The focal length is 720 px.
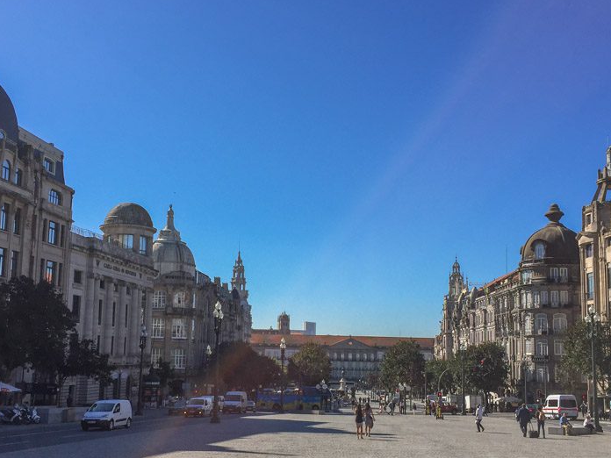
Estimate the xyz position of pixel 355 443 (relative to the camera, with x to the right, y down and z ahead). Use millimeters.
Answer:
(2074, 8817, 29323)

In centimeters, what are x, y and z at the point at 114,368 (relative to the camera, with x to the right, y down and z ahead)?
(-1697, 1238, 6401)

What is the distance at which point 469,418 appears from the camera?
203 feet

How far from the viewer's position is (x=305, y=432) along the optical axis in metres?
35.6

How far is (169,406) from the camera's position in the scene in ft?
218

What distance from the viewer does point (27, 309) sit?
48.2m

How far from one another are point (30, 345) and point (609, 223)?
182ft

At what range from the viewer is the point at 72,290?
68281 mm

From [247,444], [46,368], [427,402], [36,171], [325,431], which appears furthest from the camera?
[427,402]

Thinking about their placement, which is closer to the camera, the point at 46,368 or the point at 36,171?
the point at 46,368

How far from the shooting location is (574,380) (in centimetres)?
7865

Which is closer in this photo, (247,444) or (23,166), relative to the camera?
(247,444)

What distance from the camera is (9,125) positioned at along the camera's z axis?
60.8 meters

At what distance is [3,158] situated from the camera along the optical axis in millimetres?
56531

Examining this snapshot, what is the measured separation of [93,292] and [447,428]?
41538mm

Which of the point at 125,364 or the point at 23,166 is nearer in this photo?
the point at 23,166

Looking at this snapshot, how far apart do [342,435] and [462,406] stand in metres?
42.0

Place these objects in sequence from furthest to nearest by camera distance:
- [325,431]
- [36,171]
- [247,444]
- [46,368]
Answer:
[36,171] → [46,368] → [325,431] → [247,444]

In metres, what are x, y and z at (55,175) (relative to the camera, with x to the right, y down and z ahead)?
(-23.41, -5.04, 68.12)

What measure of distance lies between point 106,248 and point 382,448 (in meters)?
53.7

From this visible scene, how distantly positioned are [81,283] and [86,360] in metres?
15.9

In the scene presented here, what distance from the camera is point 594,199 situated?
3039 inches

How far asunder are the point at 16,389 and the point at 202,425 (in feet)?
48.5
